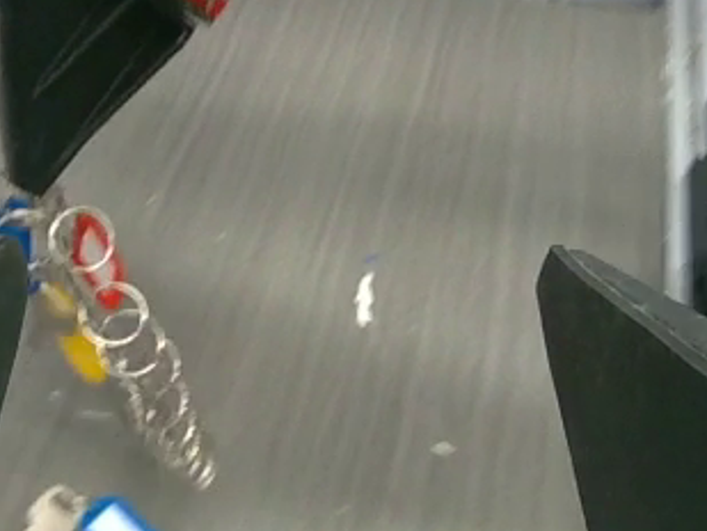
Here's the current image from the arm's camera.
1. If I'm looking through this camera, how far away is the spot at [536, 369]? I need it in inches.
The spot at [536, 369] sits about 18.1 in away.
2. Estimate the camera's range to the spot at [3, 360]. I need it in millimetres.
Estimated at 138 mm.
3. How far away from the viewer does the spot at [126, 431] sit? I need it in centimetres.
44.4 cm or so.
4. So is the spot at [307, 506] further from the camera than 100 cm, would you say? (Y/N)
N
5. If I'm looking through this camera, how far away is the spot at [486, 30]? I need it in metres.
Close to 0.615 m.
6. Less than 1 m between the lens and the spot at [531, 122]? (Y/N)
Y
